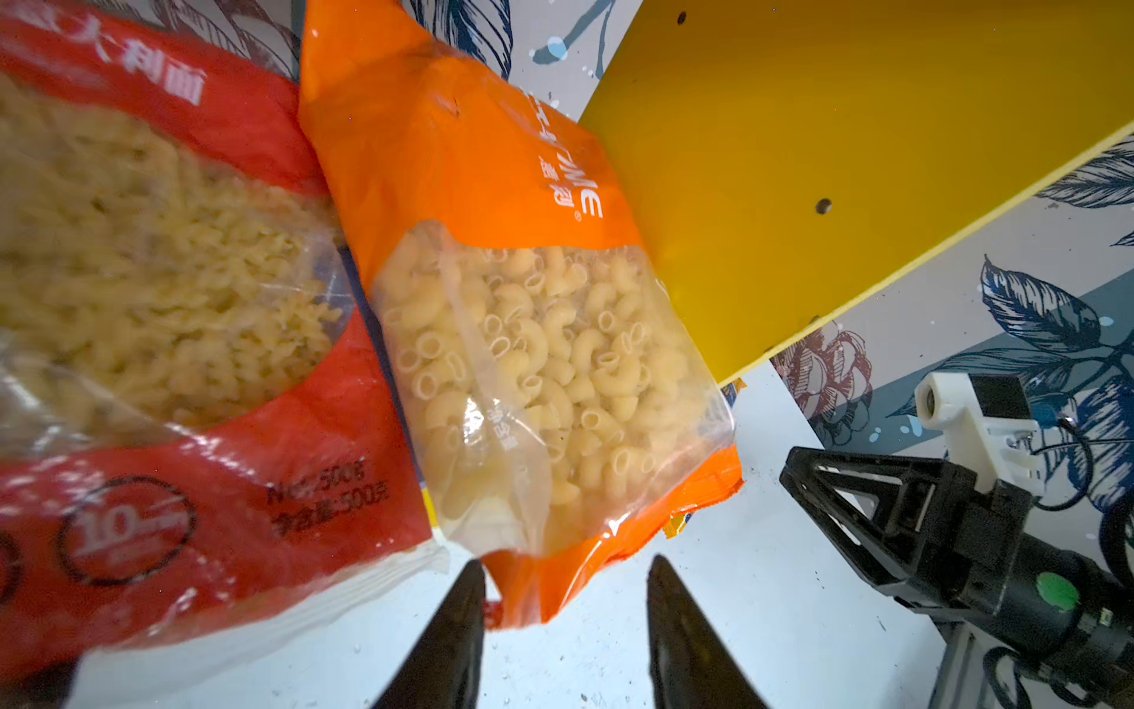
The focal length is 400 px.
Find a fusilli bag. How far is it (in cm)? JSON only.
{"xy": [210, 481], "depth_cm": 9.7}
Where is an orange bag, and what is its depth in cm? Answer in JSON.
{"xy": [564, 405], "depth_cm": 15.7}
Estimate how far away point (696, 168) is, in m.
0.209
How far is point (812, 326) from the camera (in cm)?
16.7
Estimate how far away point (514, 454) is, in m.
0.130
